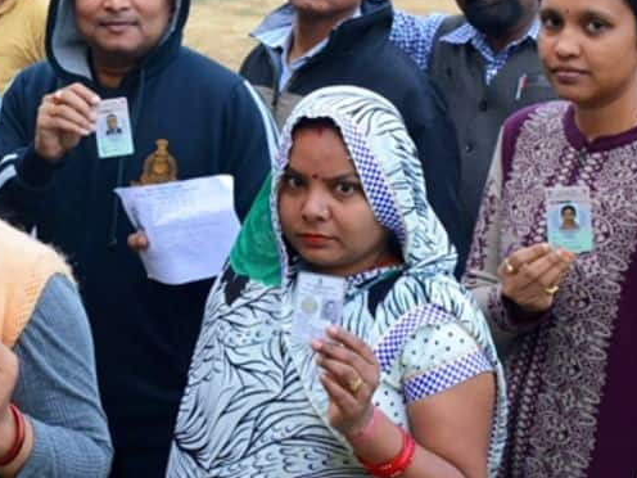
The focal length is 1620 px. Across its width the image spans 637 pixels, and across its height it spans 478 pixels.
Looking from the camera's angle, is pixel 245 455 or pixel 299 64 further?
pixel 299 64

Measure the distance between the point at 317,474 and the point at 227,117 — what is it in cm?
115

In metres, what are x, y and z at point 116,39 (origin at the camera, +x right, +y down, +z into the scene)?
(-0.45, -0.45, 3.58)

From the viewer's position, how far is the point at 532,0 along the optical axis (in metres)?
4.58

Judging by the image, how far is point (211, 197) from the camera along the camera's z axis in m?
3.46

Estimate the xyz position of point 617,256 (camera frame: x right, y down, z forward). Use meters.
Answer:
(0.55, 0.03, 3.10)

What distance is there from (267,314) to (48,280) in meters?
0.40

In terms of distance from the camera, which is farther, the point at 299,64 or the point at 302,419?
the point at 299,64

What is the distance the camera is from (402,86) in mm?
3941

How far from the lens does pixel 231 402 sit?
2.85 metres

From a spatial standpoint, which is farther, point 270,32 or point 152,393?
point 270,32

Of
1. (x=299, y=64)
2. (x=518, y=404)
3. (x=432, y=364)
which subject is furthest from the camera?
(x=299, y=64)

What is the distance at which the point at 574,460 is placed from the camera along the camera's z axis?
3182 mm

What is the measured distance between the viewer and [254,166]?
3658 millimetres

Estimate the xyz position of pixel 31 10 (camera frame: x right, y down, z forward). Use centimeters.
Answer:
(-106, -85, 594)

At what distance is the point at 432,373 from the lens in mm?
2705

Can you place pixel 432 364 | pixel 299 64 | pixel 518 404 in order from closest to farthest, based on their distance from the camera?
pixel 432 364, pixel 518 404, pixel 299 64

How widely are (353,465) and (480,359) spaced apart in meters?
0.28

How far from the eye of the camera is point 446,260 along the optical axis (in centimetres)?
282

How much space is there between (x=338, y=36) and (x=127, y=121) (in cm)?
77

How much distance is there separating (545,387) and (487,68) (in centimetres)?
149

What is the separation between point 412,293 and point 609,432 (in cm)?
61

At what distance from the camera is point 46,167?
353 centimetres
